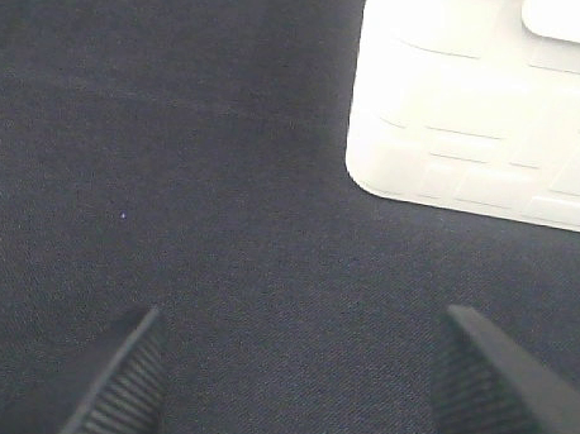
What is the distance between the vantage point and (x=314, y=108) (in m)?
0.495

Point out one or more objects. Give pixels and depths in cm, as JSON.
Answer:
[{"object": "white bin", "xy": [527, 96], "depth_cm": 34.9}]

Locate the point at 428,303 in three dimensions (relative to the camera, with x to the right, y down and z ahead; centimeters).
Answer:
(8.8, 5.4, 40.3)

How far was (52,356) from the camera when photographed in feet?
1.185

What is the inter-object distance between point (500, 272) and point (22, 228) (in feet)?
1.020

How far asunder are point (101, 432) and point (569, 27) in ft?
0.946

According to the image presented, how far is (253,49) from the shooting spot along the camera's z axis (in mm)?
528

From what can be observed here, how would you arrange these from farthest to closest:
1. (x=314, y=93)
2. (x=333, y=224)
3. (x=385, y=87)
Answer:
1. (x=314, y=93)
2. (x=333, y=224)
3. (x=385, y=87)

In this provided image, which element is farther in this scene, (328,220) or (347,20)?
(347,20)

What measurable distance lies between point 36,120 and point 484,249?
0.329 metres

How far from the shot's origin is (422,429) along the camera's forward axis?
35.6 cm

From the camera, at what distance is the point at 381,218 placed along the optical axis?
43.8 cm

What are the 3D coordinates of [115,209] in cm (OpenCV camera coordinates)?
(-11.5, -0.5, 42.2)

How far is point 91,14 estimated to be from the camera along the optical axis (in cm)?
53.4

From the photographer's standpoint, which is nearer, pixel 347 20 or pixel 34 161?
pixel 34 161

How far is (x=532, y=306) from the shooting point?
16.08 inches

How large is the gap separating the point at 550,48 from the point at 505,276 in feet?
0.526

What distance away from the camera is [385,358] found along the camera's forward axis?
378 mm
